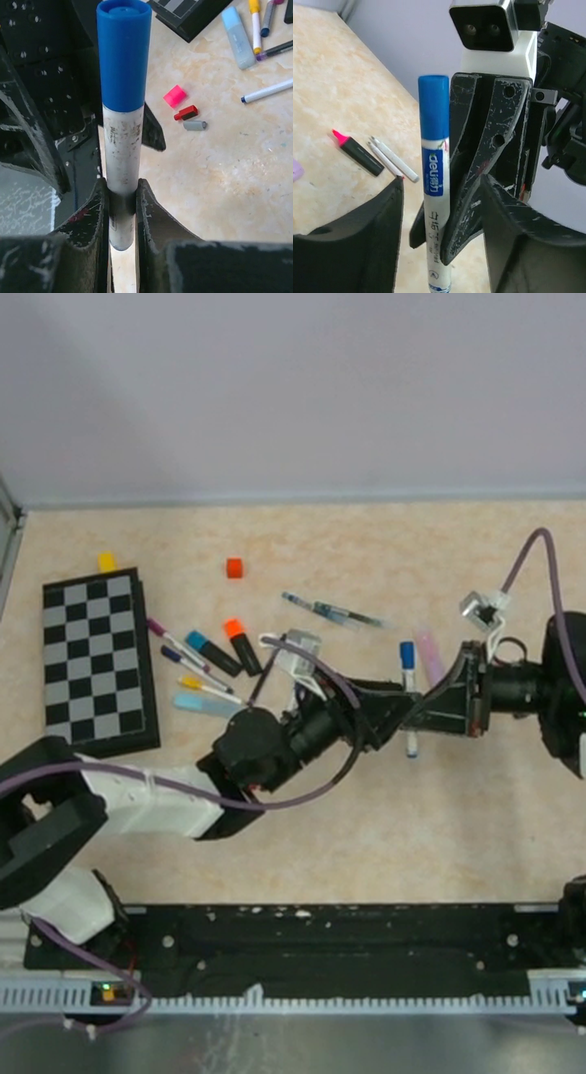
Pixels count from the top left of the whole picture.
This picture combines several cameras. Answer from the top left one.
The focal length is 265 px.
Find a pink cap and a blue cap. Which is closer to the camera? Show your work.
Pink cap: at (174, 96), depth ≈ 40.3 cm
Blue cap: at (123, 55), depth ≈ 7.5 cm
Comparison: 7.5 < 40.3
Answer: blue cap
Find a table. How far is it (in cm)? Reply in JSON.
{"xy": [271, 184], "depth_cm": 27.1}
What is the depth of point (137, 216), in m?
0.092
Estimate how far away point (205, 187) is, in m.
0.318
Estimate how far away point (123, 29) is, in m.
0.069
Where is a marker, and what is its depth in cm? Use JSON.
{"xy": [122, 147], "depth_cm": 10.1}
